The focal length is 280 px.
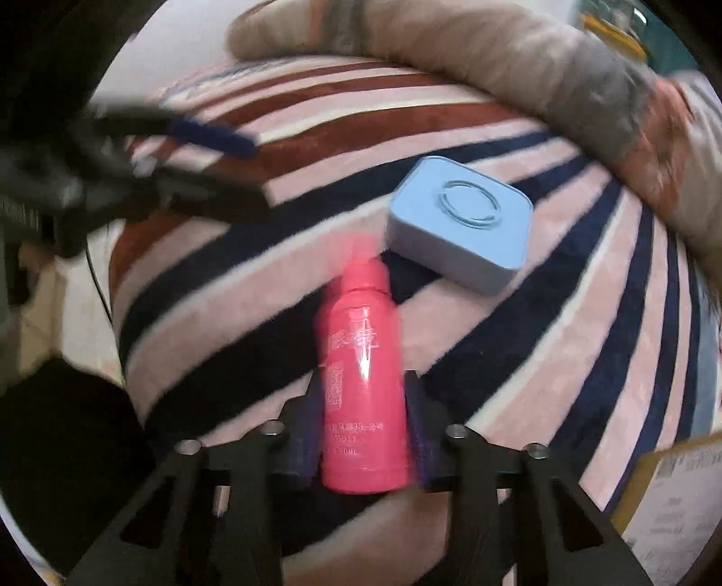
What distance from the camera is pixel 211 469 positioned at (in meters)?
0.061

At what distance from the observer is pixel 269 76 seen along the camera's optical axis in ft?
1.196

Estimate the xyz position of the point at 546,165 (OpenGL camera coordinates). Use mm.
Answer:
(219, 169, -241)

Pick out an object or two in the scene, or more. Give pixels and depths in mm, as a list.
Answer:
- striped blanket (519, 361): 122 mm
- blue square box (464, 220): 132 mm
- pink bottle (361, 383): 94 mm

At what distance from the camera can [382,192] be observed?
17.9cm

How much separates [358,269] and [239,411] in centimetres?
8.0

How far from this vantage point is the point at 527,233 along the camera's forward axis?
0.132 meters

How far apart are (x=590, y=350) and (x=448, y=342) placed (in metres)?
0.098

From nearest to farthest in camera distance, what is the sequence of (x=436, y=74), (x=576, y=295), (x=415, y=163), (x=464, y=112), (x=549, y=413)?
1. (x=549, y=413)
2. (x=576, y=295)
3. (x=415, y=163)
4. (x=464, y=112)
5. (x=436, y=74)

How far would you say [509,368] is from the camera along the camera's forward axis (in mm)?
120

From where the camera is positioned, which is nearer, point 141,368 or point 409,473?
point 409,473

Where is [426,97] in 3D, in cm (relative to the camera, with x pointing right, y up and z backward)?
(9.6, 30.6, -31.0)

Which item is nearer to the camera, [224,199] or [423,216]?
[224,199]

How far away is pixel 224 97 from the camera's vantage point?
0.316 m

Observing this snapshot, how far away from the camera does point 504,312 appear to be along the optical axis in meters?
0.136

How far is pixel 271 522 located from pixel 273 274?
118mm

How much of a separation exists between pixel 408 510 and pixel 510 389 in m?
0.072

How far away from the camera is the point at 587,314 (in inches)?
5.39
